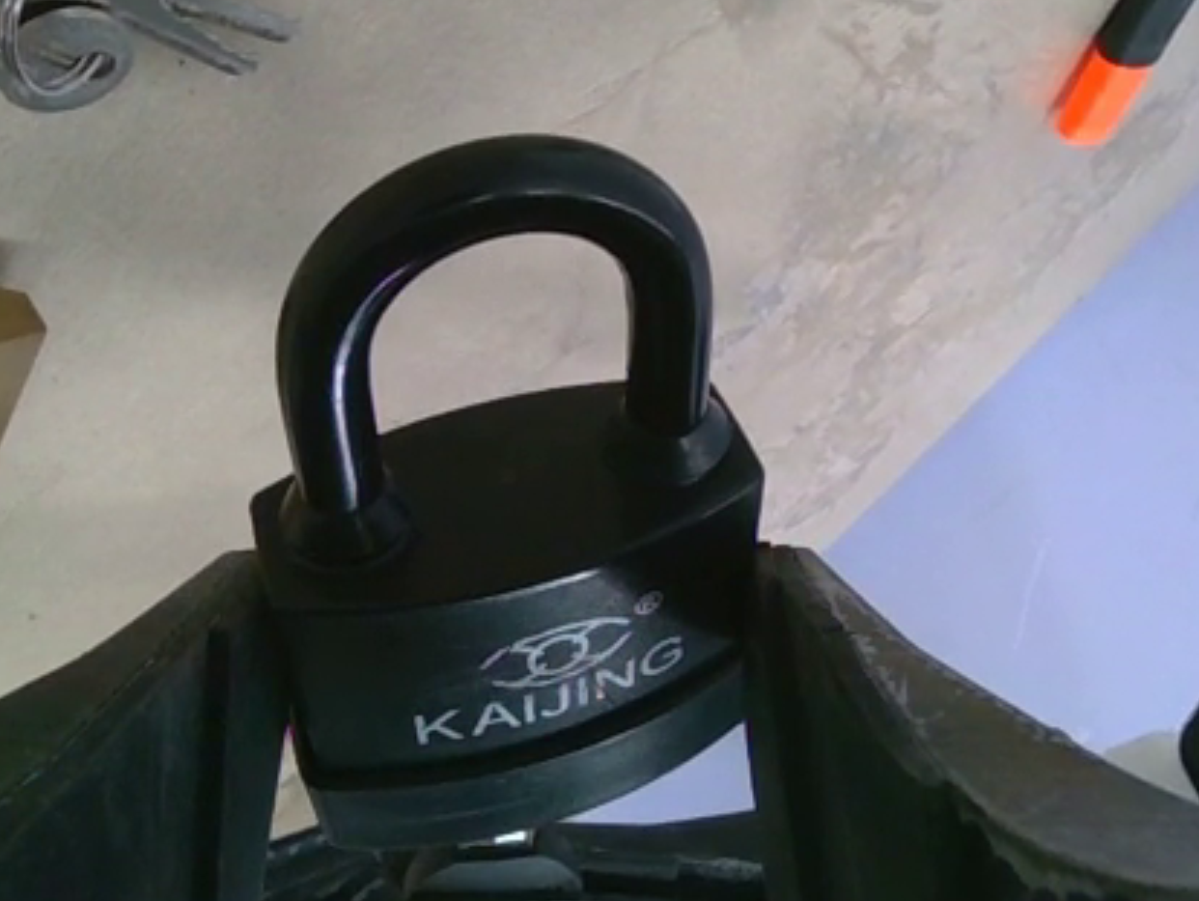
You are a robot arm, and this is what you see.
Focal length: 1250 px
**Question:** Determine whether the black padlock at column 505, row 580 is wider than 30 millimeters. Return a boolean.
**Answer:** True

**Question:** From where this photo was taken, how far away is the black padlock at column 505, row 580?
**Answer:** About 4.9 inches

